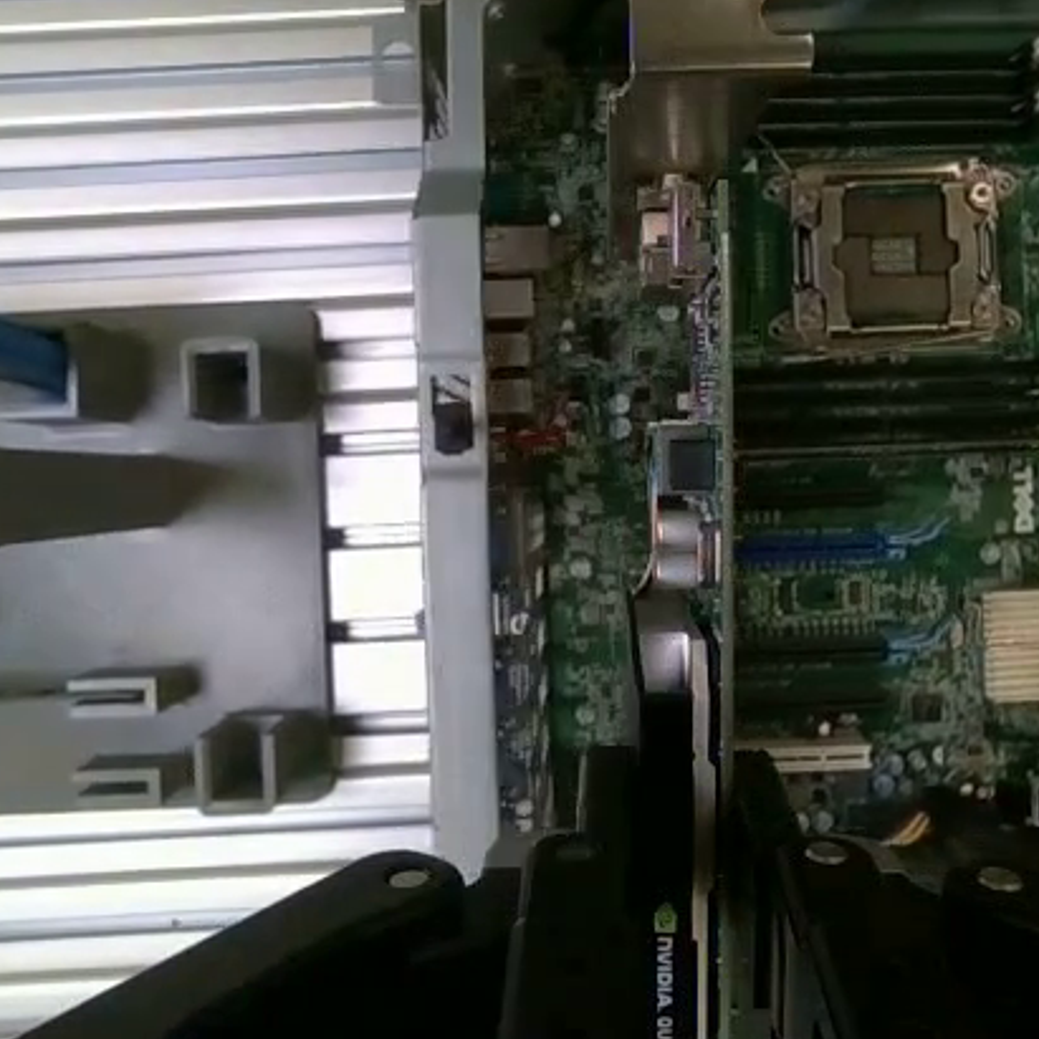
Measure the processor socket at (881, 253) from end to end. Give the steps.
Physical size ≈ 7.9 cm
Edge pixels: (798, 255), (998, 251)
Apparent size = sqrt((998 - 798)^2 + (255 - 251)^2) = 200 px
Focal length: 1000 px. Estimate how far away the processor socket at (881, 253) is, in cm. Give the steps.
Depth = focal length * physical size / apparent size = 1000 * 7.9 / 200 = 39.5 cm
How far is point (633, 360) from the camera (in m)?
0.397
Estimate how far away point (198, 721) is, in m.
0.412
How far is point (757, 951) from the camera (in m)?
0.121
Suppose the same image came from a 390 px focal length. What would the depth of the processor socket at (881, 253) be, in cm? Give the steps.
Depth = focal length * physical size / apparent size = 390 * 7.9 / 200 = 15.4 cm
